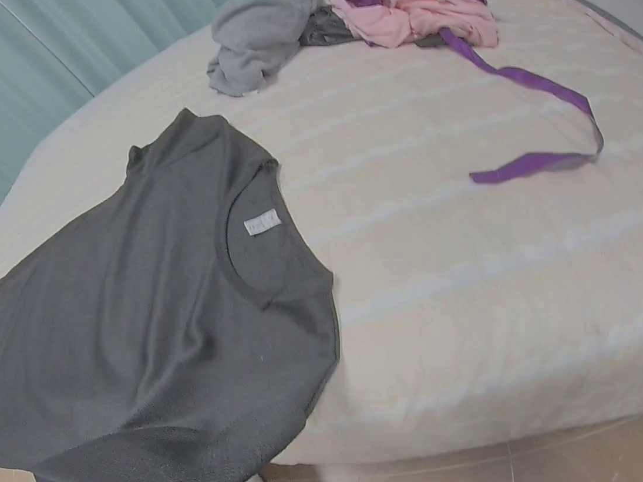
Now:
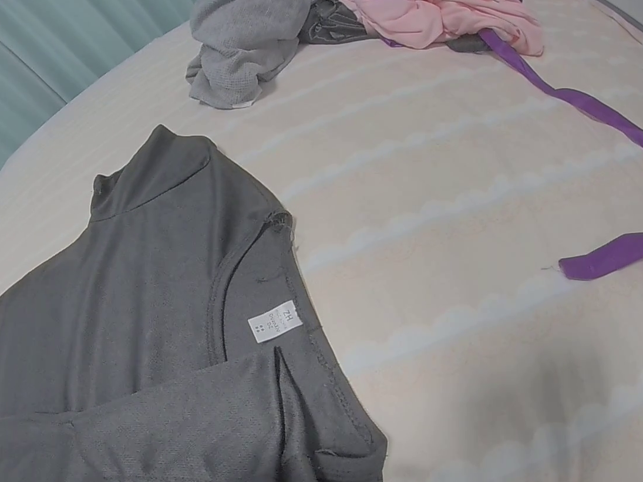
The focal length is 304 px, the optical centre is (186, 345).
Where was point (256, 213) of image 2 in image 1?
[254, 162]
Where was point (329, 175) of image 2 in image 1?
[307, 136]
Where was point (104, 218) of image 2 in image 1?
[138, 176]
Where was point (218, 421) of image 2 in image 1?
[220, 283]
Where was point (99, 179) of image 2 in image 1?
[133, 149]
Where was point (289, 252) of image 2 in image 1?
[275, 184]
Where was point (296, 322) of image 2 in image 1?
[277, 221]
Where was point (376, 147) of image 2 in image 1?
[342, 116]
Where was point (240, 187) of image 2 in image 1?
[243, 147]
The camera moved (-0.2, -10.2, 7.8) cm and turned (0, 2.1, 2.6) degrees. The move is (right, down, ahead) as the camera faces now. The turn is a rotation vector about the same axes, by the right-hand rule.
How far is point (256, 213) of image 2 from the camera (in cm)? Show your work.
Match in image 1: (254, 162)
Lens distortion: too large to triangulate
Estimated depth ≈ 23.5 cm
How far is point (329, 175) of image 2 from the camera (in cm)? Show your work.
Match in image 1: (307, 136)
Lens distortion: too large to triangulate
Estimated depth ≈ 21.4 cm
